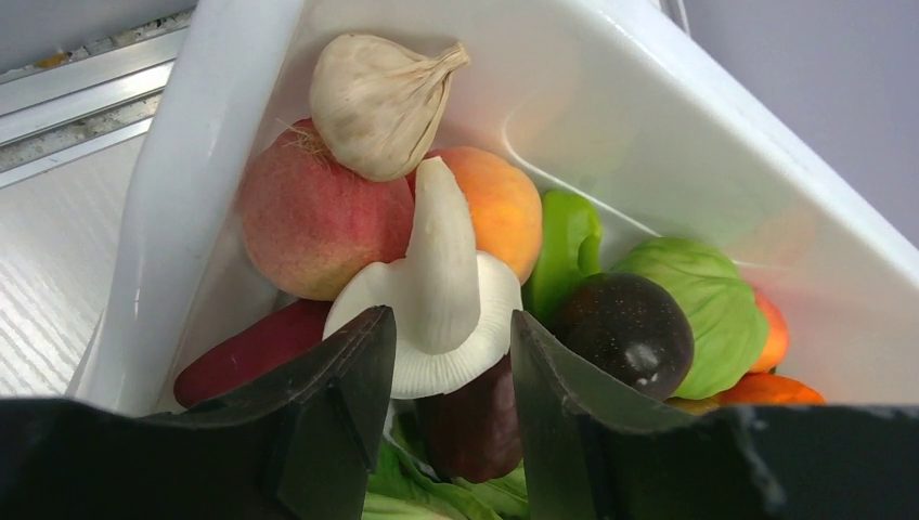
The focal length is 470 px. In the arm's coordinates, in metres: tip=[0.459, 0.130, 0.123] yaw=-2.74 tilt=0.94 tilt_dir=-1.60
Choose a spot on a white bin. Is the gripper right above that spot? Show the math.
White bin: pixel (592, 96)
Going straight down, the gripper lands at: (448, 316)
Gap right in the picture ~ 0.052 m
Gap up in the picture ~ 0.074 m
Picture right, in the arm's axes = (cos(yaw), sin(yaw)) = (cos(-2.74), sin(-2.74)) = (-0.920, -0.391)
Picture up, in the arm's axes = (-sin(yaw), cos(yaw)) = (0.391, -0.920)
Move = gap right * picture right + gap up * picture up = 0.052 * (-0.920, -0.391) + 0.074 * (0.391, -0.920) = (-0.019, -0.088) m
Target = tip + move = (0.459, 0.130) + (-0.019, -0.088) = (0.440, 0.042) m
Distance to move = sqrt((-0.019)**2 + (-0.088)**2) = 0.090 m
Lined up (within 0.02 m)? 0.090 >= 0.02, so no
